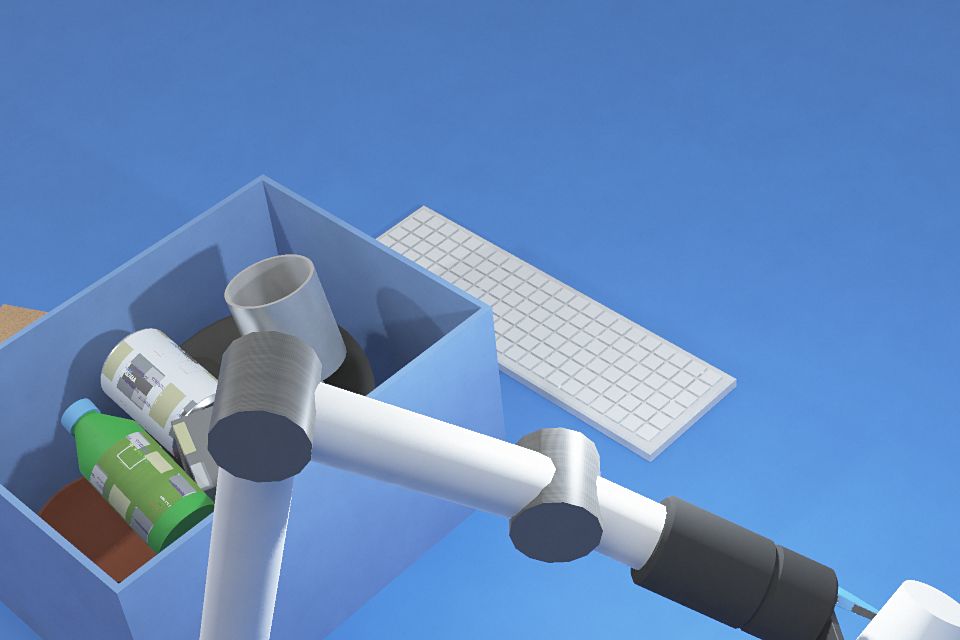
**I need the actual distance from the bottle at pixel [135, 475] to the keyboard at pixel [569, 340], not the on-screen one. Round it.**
0.5 m

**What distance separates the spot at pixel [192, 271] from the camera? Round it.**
1.6 m

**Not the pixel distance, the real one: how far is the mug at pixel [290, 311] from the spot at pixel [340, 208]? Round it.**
0.5 m

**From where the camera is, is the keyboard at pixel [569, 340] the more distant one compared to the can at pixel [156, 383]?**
Yes

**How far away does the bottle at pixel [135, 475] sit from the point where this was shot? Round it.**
1.3 m

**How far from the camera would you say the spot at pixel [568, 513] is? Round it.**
1.1 m

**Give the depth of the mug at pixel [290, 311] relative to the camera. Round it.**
1.4 m

